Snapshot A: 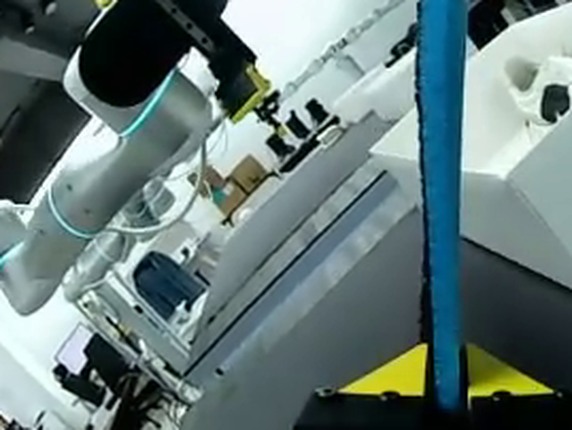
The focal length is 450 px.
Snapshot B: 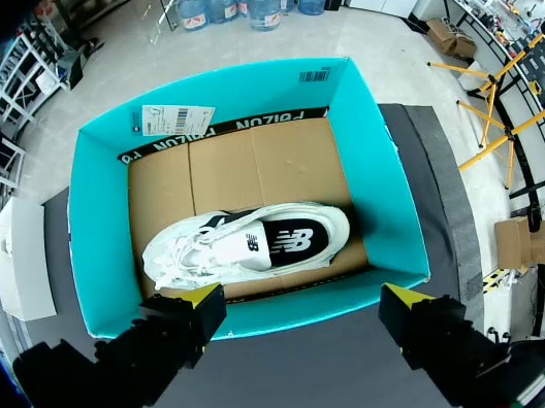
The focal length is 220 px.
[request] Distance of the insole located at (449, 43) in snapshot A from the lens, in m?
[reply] 0.07m
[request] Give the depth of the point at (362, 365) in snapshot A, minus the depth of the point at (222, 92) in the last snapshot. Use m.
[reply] 0.25m
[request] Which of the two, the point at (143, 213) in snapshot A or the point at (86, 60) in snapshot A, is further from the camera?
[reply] The point at (143, 213) in snapshot A
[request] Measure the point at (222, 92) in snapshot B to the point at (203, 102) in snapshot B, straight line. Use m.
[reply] 0.03m
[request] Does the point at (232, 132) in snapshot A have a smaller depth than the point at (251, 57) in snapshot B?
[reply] No
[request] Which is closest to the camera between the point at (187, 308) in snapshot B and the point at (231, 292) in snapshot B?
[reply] The point at (187, 308) in snapshot B
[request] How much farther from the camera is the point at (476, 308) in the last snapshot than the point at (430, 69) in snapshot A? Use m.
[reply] 0.21m
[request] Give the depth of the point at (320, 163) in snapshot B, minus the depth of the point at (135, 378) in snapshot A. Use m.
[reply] -1.70m
